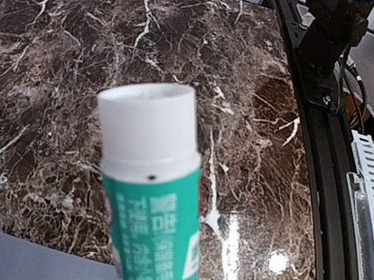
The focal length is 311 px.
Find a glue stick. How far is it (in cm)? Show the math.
Position in the image: (148, 229)
Edge pixels: (109, 225), (199, 221)
Apparent span = √((199 − 109)² + (225 − 221)²) = 90 px
Physical span ≈ 1.7 cm
Depth = focal length × physical span / apparent span = 311 × 1.7 / 90 = 5.9 cm
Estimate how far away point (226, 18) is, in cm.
45.9
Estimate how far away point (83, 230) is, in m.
0.257
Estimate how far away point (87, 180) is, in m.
0.282
